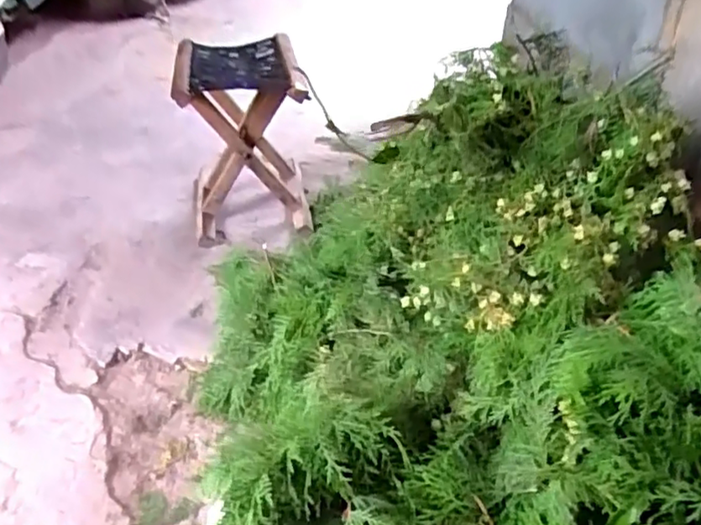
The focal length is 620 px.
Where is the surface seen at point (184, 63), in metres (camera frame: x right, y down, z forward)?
(-0.294, -0.353, 1.110)

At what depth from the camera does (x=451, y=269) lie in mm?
820

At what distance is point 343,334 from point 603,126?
0.46 m

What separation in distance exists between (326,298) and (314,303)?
38mm

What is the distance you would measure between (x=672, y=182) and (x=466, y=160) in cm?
26.8

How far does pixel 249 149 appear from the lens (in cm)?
123.9

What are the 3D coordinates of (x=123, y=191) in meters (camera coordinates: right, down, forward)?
(-0.523, -0.164, 1.453)

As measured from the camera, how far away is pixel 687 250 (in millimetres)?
769

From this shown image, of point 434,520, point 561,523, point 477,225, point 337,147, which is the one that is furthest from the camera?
point 337,147

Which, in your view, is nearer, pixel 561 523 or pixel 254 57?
pixel 561 523

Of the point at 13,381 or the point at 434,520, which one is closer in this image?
the point at 434,520

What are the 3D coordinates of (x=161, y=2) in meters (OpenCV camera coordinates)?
(-0.686, -0.949, 2.285)

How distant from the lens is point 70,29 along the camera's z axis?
2.24 meters

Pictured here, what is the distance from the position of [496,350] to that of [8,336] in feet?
2.80

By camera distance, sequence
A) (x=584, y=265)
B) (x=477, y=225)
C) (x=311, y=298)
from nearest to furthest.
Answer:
(x=584, y=265), (x=477, y=225), (x=311, y=298)

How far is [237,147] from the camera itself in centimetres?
120.8

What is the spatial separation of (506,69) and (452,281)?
47.1cm

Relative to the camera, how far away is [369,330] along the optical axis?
824 millimetres

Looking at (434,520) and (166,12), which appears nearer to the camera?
(434,520)

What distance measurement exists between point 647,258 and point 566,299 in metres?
0.18

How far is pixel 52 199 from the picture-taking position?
1401mm

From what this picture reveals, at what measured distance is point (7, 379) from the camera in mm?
1015

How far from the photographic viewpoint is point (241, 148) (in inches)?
47.85
